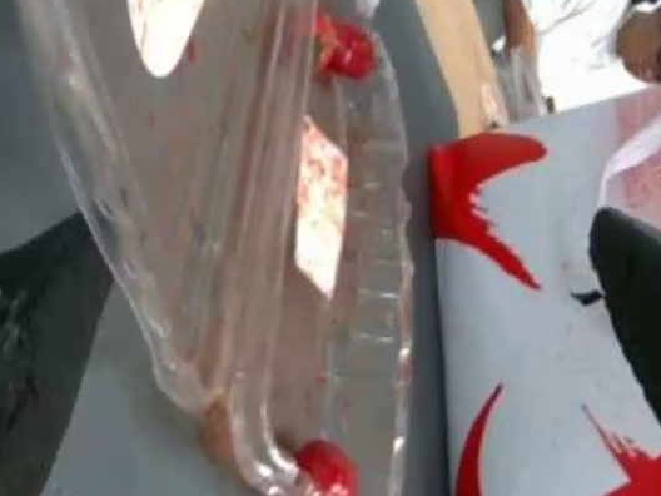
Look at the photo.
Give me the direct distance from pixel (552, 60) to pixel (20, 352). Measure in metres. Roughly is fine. About 2.42 meters, straight-line.
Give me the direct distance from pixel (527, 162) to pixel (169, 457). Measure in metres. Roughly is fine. About 0.30 meters, straight-line.
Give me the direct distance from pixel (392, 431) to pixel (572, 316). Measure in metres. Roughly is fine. About 0.15 meters, straight-line.
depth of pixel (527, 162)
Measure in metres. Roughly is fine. Around 0.39 meters.
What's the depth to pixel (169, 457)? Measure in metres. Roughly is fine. It's 0.17 meters away.
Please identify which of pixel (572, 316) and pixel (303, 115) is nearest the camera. Pixel (303, 115) is closer.
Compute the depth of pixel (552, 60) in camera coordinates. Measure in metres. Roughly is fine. Its depth is about 2.28 meters.
